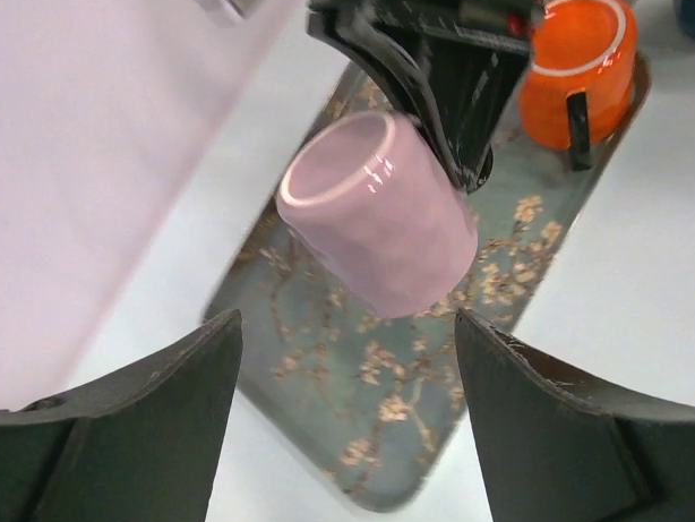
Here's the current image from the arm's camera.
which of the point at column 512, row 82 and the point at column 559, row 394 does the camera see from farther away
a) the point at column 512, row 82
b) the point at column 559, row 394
a)
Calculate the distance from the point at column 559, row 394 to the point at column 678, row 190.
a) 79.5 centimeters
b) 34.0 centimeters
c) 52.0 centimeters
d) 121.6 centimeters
b)
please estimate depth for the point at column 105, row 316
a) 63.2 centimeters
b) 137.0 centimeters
a)
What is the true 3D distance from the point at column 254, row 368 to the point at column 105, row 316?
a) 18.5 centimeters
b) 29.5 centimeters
b)
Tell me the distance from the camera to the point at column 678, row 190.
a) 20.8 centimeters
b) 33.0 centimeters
b)
